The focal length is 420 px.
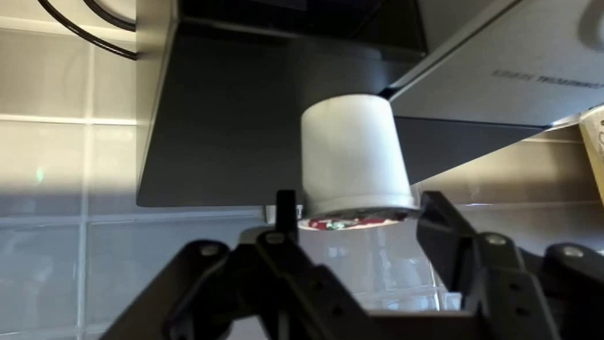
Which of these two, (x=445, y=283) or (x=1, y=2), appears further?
(x=1, y=2)

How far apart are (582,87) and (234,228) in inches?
13.79

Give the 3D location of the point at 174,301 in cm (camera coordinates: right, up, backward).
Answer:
(-2.9, -3.0, -9.4)

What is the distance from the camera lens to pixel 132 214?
0.422 meters

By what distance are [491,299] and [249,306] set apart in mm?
61

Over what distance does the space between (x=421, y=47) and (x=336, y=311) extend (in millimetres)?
94

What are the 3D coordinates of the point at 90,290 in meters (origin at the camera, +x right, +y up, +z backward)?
(-0.200, -0.114, -0.390)

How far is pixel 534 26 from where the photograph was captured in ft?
0.426

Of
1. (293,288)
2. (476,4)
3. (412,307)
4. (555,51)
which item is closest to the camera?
(293,288)

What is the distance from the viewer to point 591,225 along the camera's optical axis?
68.4 cm

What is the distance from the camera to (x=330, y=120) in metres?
0.157

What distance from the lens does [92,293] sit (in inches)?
15.32

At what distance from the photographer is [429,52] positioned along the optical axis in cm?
14.2

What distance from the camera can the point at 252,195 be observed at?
305mm

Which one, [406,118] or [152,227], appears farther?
[152,227]

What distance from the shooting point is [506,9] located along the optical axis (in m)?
0.121

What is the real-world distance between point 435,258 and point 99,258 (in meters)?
0.350
